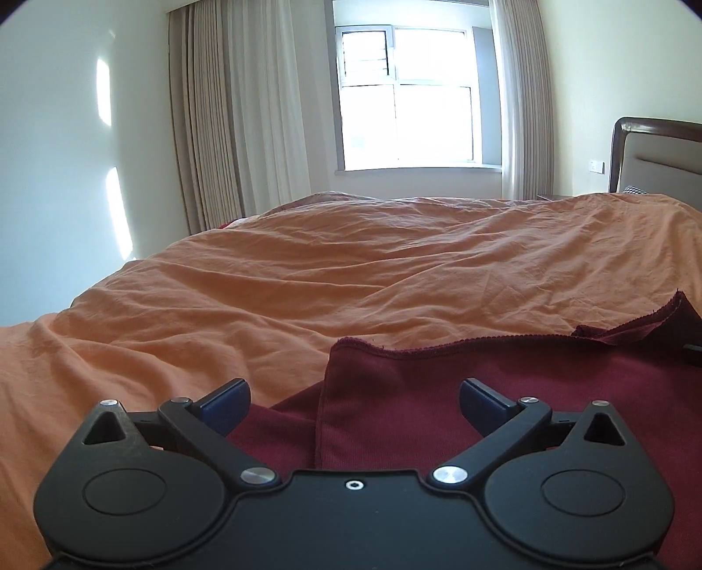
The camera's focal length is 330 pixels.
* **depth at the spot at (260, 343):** 0.31 m.
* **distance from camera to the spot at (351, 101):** 2.69 m.
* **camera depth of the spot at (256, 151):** 2.31 m.
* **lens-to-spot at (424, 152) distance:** 2.91 m.
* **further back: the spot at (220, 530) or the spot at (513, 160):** The spot at (513, 160).
